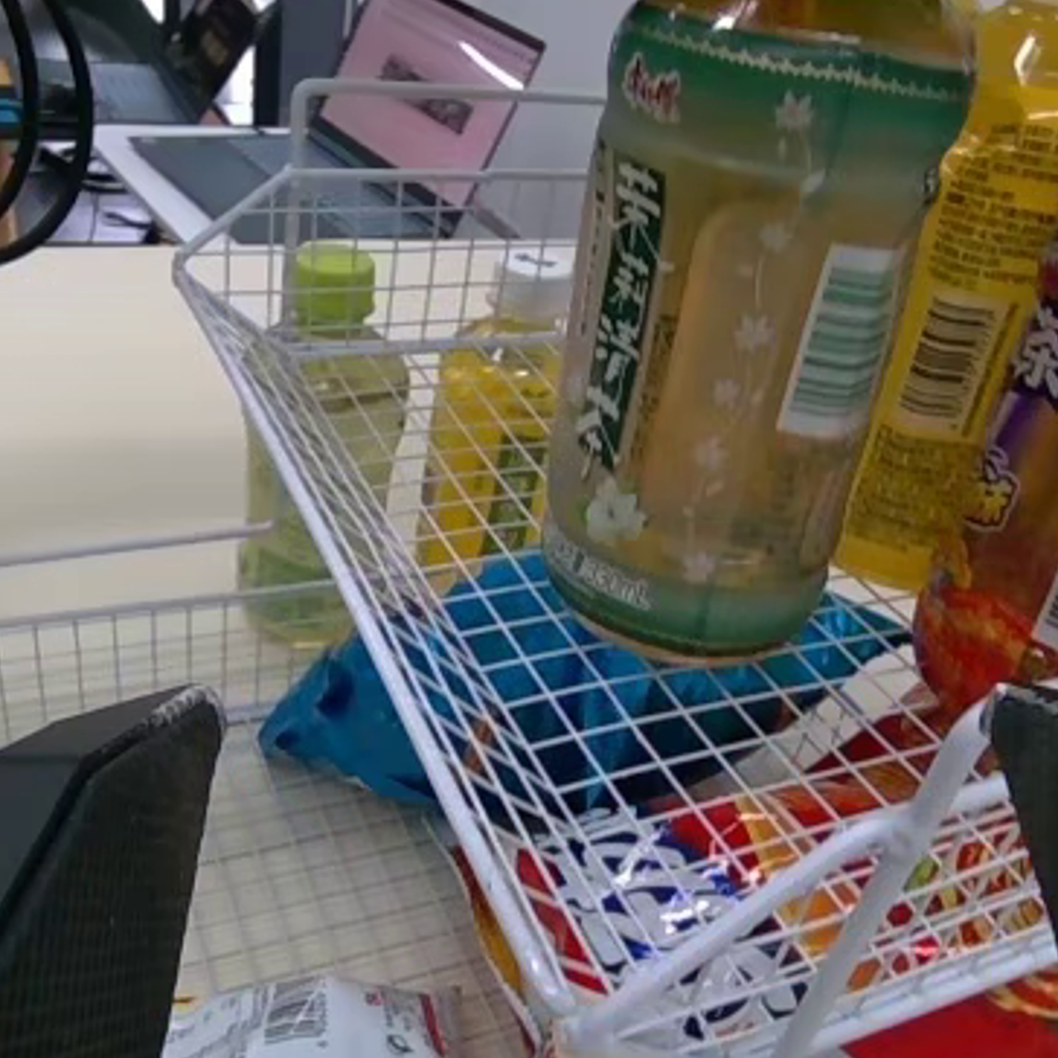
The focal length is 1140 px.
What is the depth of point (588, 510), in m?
0.218
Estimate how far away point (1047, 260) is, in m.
0.208
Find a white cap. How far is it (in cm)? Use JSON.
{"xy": [530, 283], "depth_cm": 40.6}
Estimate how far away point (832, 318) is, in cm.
18.6
